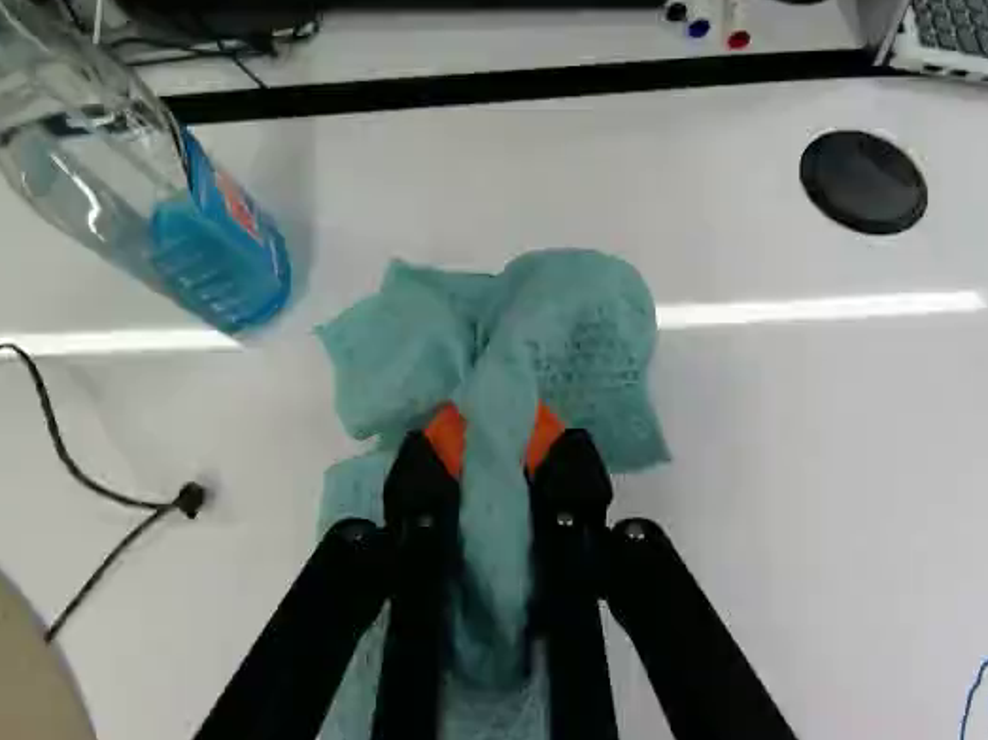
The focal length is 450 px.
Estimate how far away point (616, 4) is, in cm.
36.5
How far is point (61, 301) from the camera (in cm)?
30.5
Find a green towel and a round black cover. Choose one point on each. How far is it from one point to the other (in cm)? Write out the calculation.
Green towel: at (556, 331), depth ≈ 15.6 cm
Round black cover: at (858, 176), depth ≈ 32.3 cm
Offset in the image plane ≈ 26.9 cm
Depth offset = 32.3 - 15.6 = 16.7 cm
Distance = sqrt(offset in the image plane^2 + depth offset^2) = sqrt(26.9^2 + 16.7^2) = 31.7 cm
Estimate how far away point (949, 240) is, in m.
0.309
